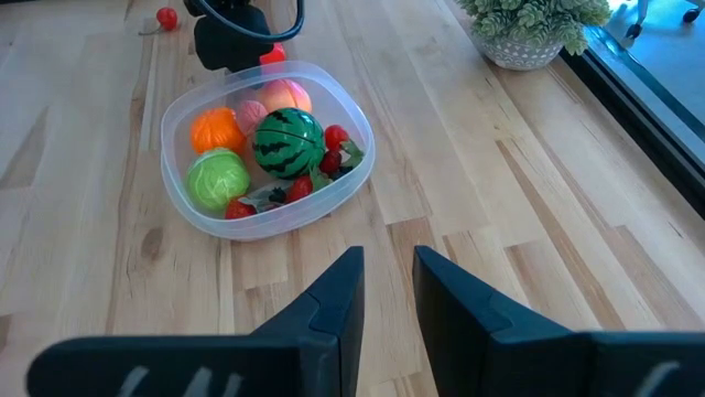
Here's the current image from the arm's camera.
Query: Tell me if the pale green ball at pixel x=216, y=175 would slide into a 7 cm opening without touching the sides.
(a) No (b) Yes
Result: b
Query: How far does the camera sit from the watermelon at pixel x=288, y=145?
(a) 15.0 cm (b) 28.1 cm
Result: b
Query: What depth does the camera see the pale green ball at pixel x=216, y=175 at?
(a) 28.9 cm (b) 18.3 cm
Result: a
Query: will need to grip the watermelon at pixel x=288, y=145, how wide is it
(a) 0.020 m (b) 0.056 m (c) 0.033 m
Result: b
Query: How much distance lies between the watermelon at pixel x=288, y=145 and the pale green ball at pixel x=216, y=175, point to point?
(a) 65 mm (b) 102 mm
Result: a
